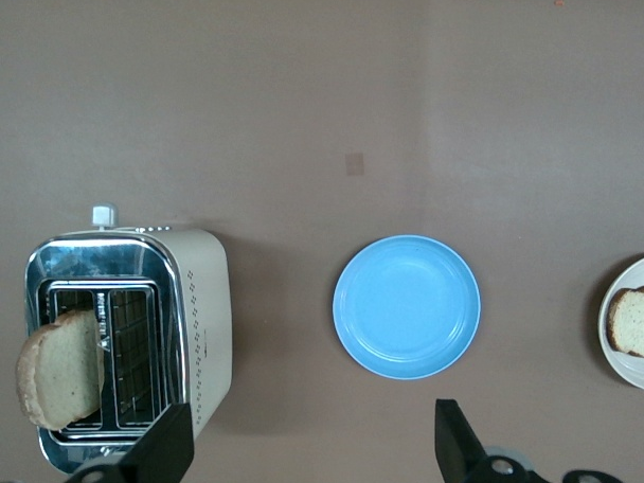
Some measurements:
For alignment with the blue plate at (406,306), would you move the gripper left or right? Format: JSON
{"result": "right"}
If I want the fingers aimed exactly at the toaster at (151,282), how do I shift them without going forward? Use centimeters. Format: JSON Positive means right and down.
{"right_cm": -17.1, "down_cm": -1.7}
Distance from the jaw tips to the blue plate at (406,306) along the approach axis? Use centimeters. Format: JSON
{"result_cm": 39.9}
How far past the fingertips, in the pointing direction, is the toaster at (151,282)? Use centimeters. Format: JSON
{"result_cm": 22.6}
